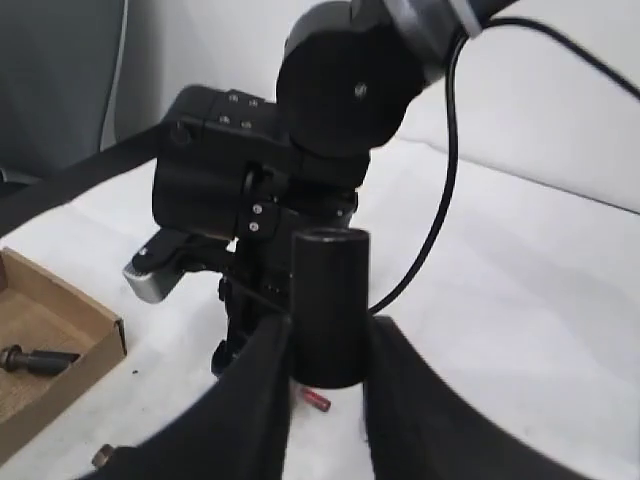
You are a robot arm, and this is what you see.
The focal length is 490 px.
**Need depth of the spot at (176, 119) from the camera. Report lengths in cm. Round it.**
23

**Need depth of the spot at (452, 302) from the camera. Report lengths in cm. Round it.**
47

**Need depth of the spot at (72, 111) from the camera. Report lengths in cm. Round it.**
87

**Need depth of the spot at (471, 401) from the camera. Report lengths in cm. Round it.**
39

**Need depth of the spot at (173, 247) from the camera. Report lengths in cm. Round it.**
29

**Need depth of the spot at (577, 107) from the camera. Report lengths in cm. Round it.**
57

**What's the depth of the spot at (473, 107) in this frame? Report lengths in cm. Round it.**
63

